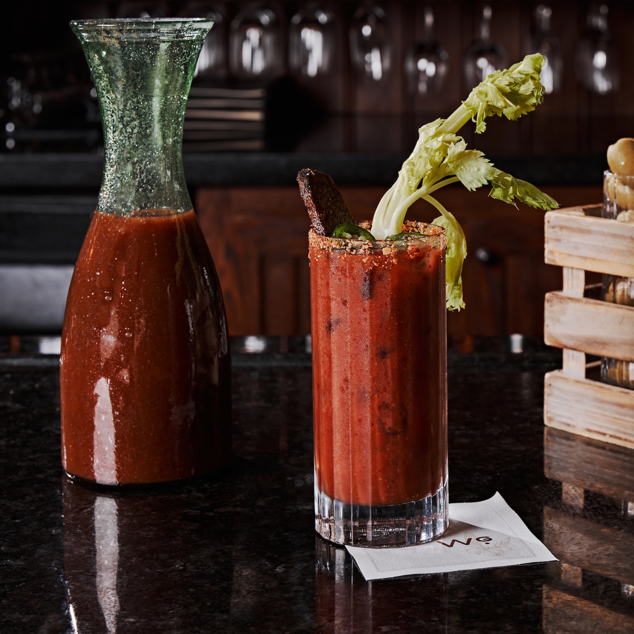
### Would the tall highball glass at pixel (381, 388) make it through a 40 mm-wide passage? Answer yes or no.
No

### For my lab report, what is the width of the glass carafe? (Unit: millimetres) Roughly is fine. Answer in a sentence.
Measured across, the glass carafe comes to 84 mm.

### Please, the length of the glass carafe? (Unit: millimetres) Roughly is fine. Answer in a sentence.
The length of the glass carafe is about 266 mm.

